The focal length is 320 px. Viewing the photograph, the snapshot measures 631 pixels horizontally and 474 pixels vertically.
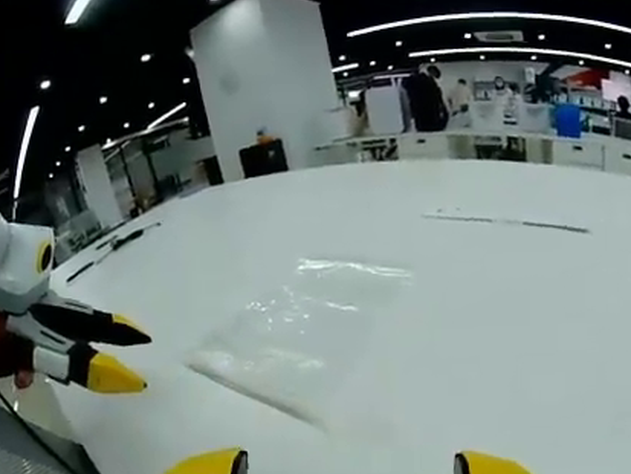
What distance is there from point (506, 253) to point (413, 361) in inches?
9.29

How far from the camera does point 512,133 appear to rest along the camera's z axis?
1897 mm

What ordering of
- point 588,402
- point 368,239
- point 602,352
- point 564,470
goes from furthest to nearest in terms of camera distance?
point 368,239, point 602,352, point 588,402, point 564,470

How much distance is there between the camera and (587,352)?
0.187 metres

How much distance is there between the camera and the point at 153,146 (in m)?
5.050

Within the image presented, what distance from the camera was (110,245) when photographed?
3.589 feet

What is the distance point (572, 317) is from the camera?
23.1 centimetres

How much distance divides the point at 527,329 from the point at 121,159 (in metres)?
5.944

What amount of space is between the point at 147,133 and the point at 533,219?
594.4 cm

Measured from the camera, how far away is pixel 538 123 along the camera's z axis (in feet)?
6.326

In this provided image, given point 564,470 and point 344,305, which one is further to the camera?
point 344,305

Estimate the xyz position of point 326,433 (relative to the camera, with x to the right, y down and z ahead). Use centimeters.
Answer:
(0.5, 13.7, 19.5)

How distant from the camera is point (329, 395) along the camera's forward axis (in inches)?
9.05

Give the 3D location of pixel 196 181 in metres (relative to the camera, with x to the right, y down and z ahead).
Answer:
(-2.069, -1.026, 5.297)

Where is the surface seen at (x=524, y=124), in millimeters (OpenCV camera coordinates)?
(1557, -956, 2003)

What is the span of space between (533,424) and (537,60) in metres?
7.205

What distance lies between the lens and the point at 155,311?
1.469 feet

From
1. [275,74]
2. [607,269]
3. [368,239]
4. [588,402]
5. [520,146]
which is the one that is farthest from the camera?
[520,146]

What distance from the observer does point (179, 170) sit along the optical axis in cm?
525.8

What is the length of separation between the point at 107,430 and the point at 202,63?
3.301 meters

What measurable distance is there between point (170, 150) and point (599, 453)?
605.1cm

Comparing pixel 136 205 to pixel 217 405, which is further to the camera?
pixel 136 205

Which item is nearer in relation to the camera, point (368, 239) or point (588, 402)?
point (588, 402)
